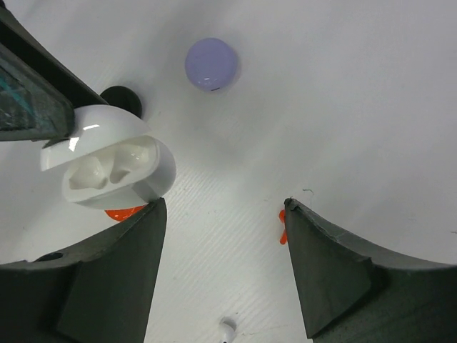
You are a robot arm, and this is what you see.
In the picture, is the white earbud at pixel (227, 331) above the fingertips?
No.
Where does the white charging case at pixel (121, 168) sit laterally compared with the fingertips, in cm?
Measured left/right from the fingertips, the white charging case at pixel (121, 168) sits 4.2 cm left.
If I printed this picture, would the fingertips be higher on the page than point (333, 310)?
Yes.
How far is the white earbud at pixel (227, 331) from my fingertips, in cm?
The Euclidean distance from the gripper fingertips to the white earbud at pixel (227, 331) is 18.1 cm.
